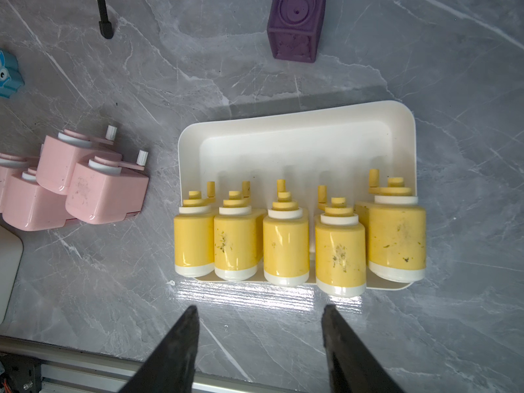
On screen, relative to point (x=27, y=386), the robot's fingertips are higher.
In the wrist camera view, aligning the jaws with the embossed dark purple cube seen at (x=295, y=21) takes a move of 3.4cm to the right and 13.5cm up.
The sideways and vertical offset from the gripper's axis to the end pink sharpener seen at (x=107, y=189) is 18.9cm to the left and 2.9cm down.
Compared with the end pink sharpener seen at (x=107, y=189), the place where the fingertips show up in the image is lower.
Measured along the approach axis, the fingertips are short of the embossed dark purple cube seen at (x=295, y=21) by 22.5cm.
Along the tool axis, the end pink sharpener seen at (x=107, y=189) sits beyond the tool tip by 17.7cm.
